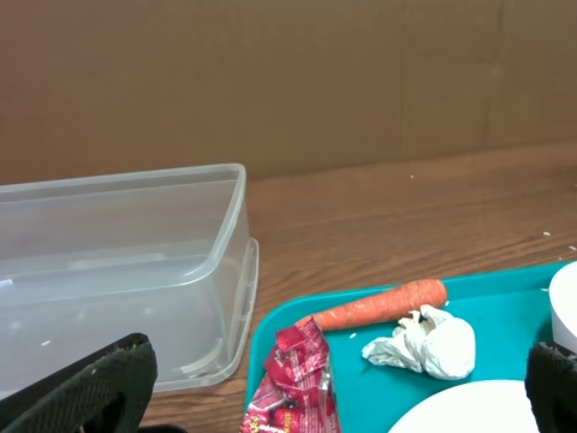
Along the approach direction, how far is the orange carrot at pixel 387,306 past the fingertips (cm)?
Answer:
18.2 centimetres ahead.
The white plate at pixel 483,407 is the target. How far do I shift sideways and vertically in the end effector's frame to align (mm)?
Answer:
In the gripper's own frame, pointing the fingers straight at the white plate at pixel 483,407 calls for a shift of 89 millimetres to the right and 141 millimetres down.
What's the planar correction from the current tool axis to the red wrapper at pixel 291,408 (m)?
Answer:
The in-plane displacement from the gripper axis to the red wrapper at pixel 291,408 amounts to 0.031 metres to the left and 0.144 metres down.
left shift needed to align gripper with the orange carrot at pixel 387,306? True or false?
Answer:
false
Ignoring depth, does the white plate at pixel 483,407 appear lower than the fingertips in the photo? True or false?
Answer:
True.
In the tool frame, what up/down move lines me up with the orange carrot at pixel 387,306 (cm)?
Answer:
The gripper's vertical error to the orange carrot at pixel 387,306, expressed in its own frame, is 13.2 centimetres down.
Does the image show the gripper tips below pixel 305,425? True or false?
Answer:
False.
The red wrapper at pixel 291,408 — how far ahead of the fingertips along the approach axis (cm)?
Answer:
Close to 9.6 centimetres.
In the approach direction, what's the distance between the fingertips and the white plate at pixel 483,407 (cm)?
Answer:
9.5 centimetres along the approach axis.
